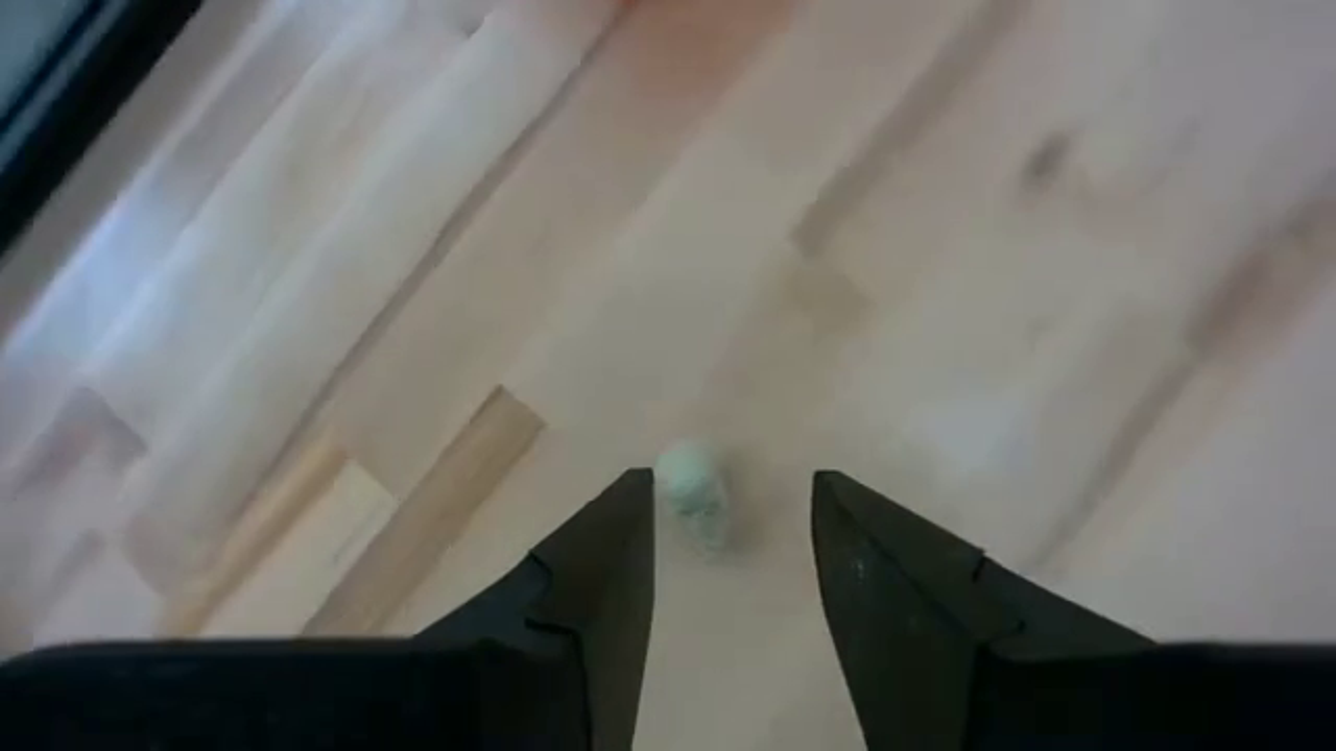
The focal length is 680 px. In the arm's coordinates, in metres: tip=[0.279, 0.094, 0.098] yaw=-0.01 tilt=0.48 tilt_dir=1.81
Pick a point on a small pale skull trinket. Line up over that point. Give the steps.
Small pale skull trinket: pixel (692, 497)
Where the gripper would land: (750, 482)
Offset right in the picture ≈ -0.018 m
Offset up in the picture ≈ -0.005 m
Picture right, in the arm's axes = (cos(yaw), sin(yaw)) = (cos(-0.01), sin(-0.01)) = (1.000, -0.010)
Picture up, in the arm's axes = (-sin(yaw), cos(yaw)) = (0.010, 1.000)
Move = offset right × picture right + offset up × picture up = -0.018 × (1.000, -0.010) + (-0.005) × (0.010, 1.000) = (-0.018, -0.005) m
Goal = tip + move = (0.279, 0.094) + (-0.018, -0.005) = (0.261, 0.089) m
Length of the move = √((-0.018)² + (-0.005)²) = 0.019 m
Already lined up (within 0.02 m)? 0.019 < 0.02, so yes
